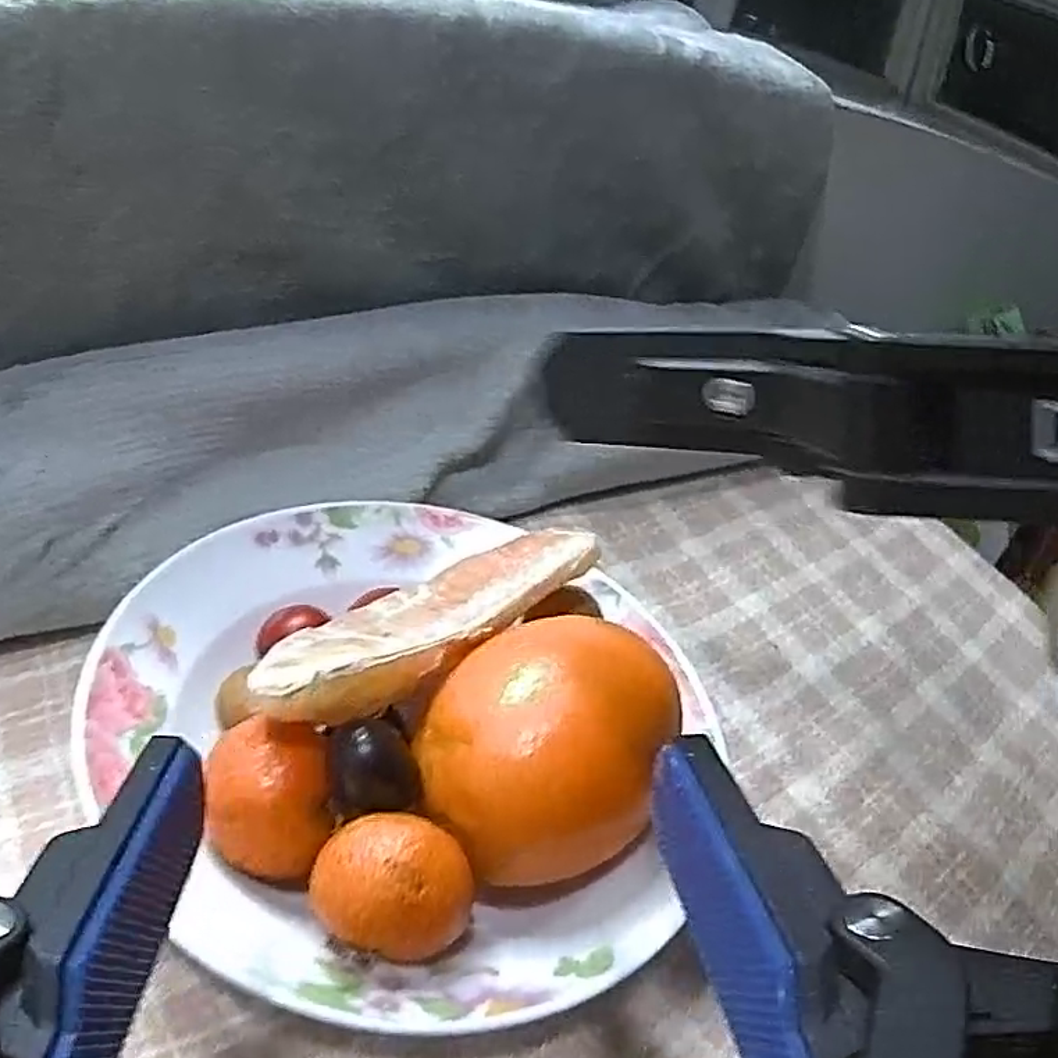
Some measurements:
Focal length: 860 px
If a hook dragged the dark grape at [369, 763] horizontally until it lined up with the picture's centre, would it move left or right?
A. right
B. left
A.

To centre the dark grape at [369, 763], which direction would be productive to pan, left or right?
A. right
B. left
B.

